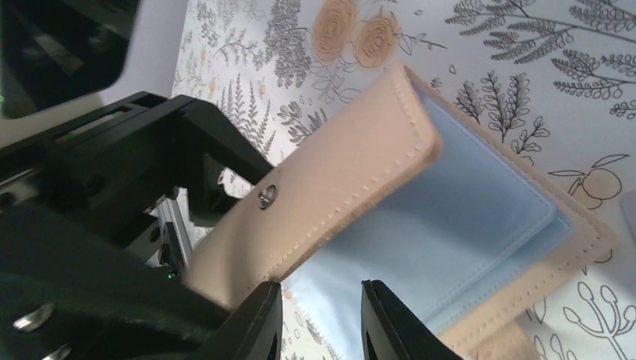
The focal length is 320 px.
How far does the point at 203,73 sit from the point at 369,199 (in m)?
0.38

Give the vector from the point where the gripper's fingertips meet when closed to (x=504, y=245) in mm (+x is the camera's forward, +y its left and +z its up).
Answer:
(11, -59, 13)

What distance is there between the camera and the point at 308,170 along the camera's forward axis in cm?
9.9

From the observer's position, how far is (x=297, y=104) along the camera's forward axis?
0.752ft

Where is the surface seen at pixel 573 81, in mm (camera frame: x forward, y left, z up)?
(102, -82, 33)

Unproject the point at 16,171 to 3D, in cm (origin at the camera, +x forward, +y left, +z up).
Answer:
(10.1, 9.6, 0.4)

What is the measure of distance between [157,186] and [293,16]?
0.518 ft

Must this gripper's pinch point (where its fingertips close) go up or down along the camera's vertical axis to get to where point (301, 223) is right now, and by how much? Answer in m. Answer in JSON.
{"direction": "up", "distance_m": 0.023}

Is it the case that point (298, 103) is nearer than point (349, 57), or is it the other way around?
point (349, 57)

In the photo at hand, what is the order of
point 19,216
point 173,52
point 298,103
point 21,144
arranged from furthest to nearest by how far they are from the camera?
point 173,52
point 298,103
point 21,144
point 19,216

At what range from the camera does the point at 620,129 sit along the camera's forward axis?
0.307ft

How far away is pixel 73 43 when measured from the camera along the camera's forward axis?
88 millimetres

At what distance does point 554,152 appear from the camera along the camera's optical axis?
106 mm

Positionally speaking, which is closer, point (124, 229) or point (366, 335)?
point (366, 335)

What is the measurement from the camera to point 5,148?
0.335 ft

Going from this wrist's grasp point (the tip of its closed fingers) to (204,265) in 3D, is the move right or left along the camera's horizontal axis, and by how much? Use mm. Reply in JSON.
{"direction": "left", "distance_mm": 45}

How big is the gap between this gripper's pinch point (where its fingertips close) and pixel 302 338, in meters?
0.14

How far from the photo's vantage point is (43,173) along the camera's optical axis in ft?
0.35

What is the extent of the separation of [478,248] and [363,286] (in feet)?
0.15

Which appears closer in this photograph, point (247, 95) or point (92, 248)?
point (92, 248)

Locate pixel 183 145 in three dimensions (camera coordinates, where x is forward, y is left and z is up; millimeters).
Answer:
(149, 63, 17)

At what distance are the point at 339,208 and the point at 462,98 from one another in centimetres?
8.4

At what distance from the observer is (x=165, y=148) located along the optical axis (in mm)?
143

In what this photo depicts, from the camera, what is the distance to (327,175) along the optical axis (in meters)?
0.09

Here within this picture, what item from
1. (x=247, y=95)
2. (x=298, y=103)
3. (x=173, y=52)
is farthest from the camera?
(x=173, y=52)

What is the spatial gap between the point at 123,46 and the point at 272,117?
6.12 inches

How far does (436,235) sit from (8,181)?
0.457 feet
